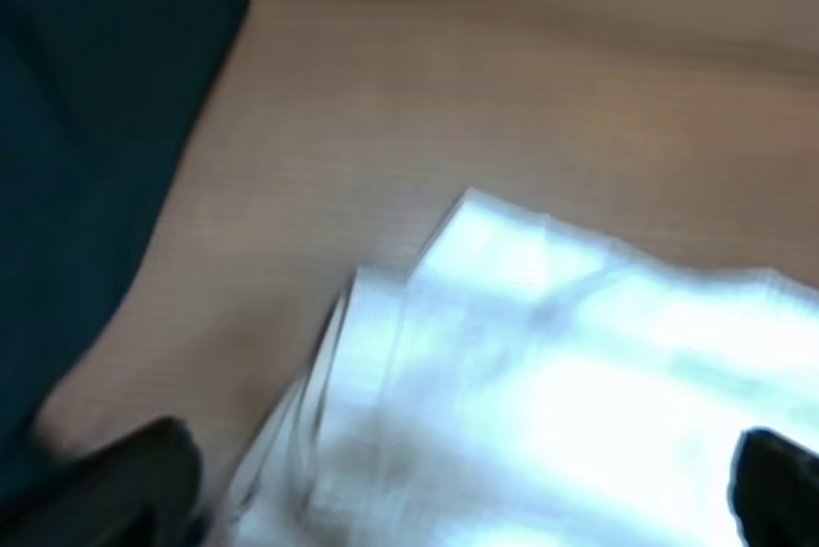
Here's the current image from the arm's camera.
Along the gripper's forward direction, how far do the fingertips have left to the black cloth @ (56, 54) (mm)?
231 millimetres
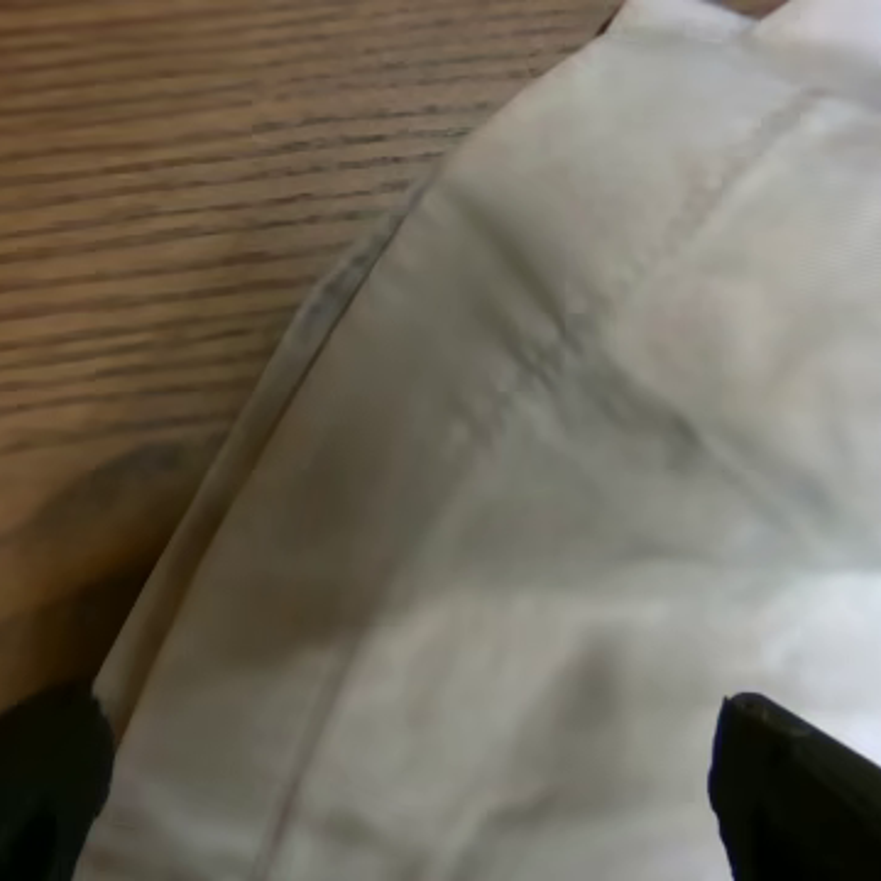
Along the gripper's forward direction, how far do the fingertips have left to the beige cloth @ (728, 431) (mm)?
61 millimetres
